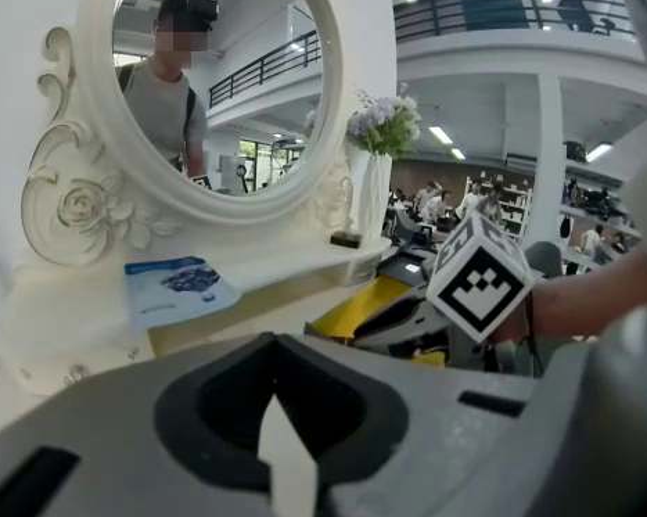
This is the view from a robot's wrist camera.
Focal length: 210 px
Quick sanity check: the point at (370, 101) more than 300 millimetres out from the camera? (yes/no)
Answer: yes
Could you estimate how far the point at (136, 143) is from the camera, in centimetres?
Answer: around 16.4 centimetres
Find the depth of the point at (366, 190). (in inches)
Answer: around 20.6 inches
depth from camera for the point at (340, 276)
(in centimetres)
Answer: around 48.4 centimetres
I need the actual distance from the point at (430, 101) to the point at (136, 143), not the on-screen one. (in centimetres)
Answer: around 404.1 centimetres
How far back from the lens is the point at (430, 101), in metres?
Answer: around 2.770 metres
